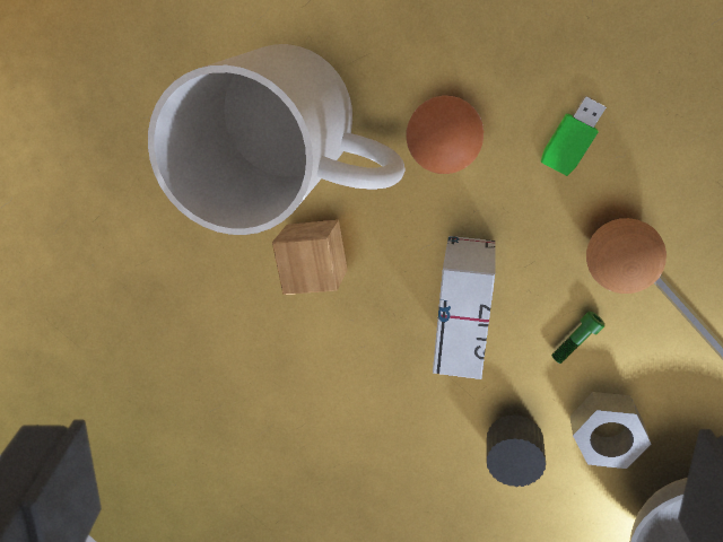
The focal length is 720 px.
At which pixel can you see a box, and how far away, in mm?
(464, 307), 371 mm

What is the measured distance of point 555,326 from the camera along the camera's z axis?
0.421 metres

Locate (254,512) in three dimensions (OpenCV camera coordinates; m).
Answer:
(-0.077, 0.174, 0.516)

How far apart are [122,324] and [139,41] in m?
0.183

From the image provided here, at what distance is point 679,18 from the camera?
0.348 metres

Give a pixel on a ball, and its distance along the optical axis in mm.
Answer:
(626, 255), 359 mm

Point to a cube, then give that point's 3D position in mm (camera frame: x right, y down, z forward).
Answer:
(310, 258), at (-28, -7, 396)

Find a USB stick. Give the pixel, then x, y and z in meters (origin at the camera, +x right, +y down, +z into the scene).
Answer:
[573, 137], at (0.110, -0.069, 0.371)

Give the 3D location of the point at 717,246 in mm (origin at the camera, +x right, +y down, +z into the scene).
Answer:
(193, -13, 387)

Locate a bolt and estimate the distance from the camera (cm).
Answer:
[578,335], 41.0 cm

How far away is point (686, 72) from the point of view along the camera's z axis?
35.7cm

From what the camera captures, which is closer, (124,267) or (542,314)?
(542,314)

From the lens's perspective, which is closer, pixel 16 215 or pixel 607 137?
pixel 607 137

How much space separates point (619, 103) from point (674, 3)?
5.2cm

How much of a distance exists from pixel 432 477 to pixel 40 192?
0.311 m

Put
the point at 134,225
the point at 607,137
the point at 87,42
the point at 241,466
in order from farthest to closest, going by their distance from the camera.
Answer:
the point at 241,466 > the point at 134,225 > the point at 87,42 > the point at 607,137

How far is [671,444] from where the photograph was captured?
43.8 cm

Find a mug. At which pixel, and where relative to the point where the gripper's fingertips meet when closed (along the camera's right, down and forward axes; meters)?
(255, 140), offset (-0.064, -0.103, 0.299)

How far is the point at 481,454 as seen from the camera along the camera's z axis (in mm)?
464

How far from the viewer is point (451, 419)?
1.502 feet

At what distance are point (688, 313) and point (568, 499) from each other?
15.0cm

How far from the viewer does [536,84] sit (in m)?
0.371

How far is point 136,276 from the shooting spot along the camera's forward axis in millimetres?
457
